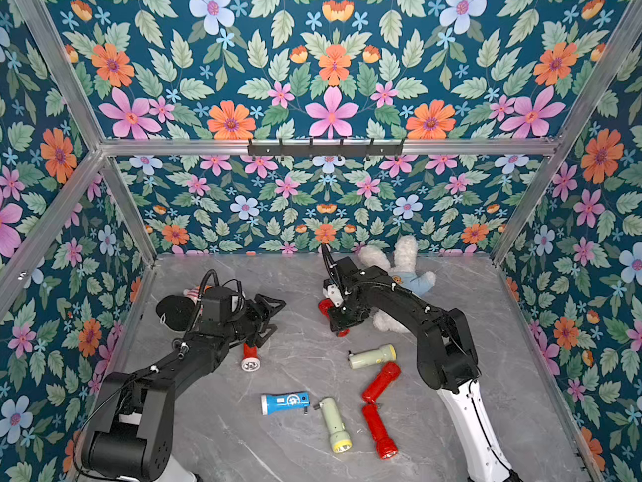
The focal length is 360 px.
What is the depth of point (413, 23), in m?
0.745
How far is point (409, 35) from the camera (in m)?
0.763
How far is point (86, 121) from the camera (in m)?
0.879
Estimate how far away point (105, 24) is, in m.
0.752
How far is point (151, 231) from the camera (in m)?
1.187
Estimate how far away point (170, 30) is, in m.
0.754
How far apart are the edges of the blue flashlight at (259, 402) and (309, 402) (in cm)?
12.0
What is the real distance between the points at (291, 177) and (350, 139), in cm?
19.3
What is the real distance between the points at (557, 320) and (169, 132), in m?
1.144
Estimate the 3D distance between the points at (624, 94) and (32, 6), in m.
1.222
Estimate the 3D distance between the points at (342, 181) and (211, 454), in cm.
79.1
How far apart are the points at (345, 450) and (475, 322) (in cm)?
53.4
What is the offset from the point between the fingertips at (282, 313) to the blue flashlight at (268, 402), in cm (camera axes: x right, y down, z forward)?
-3.0, 20.9, -4.0
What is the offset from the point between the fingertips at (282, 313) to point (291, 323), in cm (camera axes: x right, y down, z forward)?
1.6, 4.0, 15.4
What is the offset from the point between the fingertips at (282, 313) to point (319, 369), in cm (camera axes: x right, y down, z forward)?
9.4, 15.4, 6.6
